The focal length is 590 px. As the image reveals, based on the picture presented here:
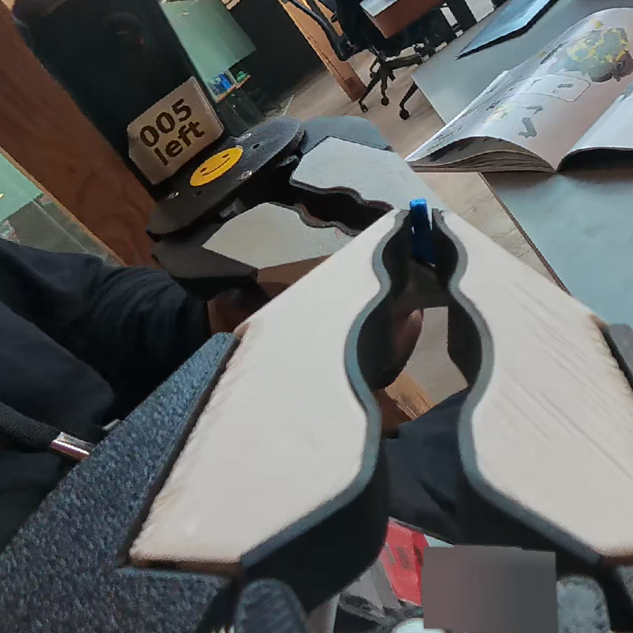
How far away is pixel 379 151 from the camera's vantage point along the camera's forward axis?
0.199 meters

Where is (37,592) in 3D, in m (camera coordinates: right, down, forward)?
(-0.027, 0.027, 0.068)

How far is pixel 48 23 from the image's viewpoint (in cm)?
20.5

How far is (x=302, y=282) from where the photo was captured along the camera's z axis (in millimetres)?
110

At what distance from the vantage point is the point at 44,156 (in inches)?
36.12

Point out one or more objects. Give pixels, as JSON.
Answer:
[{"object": "small blue pin", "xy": [418, 230]}]

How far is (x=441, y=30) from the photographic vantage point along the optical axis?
3.724 ft

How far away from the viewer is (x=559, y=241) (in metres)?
0.247

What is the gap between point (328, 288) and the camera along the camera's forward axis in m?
0.107

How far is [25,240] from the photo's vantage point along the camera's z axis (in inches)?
138.88
